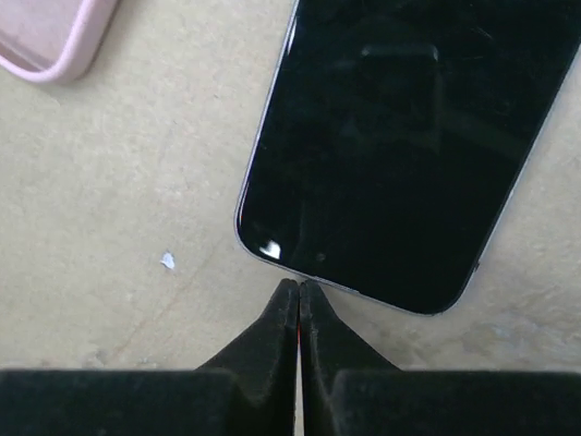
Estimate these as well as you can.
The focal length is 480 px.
The spot at pixel x=36, y=110 is at a depth of 0.155 m.
Of the spot at pixel x=384, y=410 and the spot at pixel x=154, y=273, the lower depth value goes to the spot at pixel x=384, y=410.
In the real scene, the spot at pixel x=474, y=196 and the spot at pixel x=384, y=410 are separated by 0.112 m, point to point.
The photo places the spot at pixel x=360, y=32 at a depth of 0.128 m.
